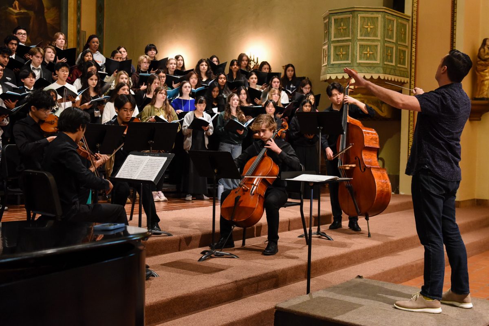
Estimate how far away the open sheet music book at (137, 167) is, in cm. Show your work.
Edges: (114, 177), (167, 156)
Actual span ≈ 39.4 cm
Span in the image = √((167 - 114)² + (177 - 156)²) = 57 px
Focal length ≈ 520 px
Distance from the camera = focal length · actual span / span in the image = 520 · 39.4 / 57 = 359.4 cm
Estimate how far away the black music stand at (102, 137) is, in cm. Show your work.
Edges: (84, 135), (125, 135)
Actual span ≈ 32.9 cm
Span in the image = 125 - 84 = 41 px
Distance from the camera = focal length · actual span / span in the image = 520 · 32.9 / 41 = 417.3 cm
